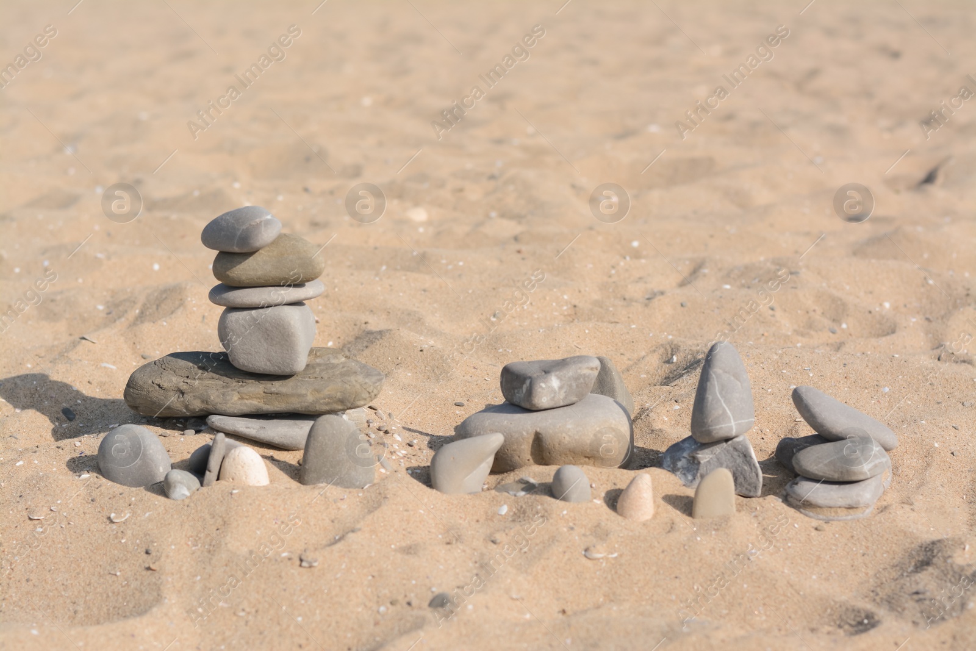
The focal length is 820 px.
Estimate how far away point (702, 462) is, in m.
3.203
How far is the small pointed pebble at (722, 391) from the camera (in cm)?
321.5
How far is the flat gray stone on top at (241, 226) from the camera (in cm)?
333.8
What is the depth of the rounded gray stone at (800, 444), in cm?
333.6
